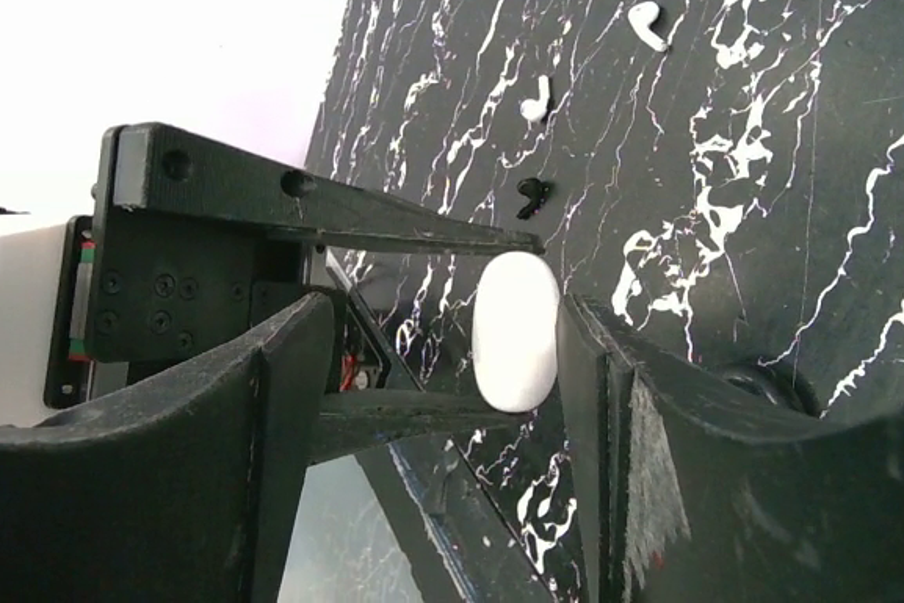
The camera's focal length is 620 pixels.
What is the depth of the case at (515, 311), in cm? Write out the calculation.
Real size ≈ 4.7 cm
Edge pixels: (511, 412), (518, 253)
Size in the image = √((518 − 511)² + (412 − 253)²) = 159 px
Distance from the camera = focal length × real size ÷ size in the image = 620 × 4.7 ÷ 159 = 18.3 cm
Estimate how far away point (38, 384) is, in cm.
15.1
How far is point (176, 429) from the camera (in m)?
0.069
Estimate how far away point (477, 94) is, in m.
0.492
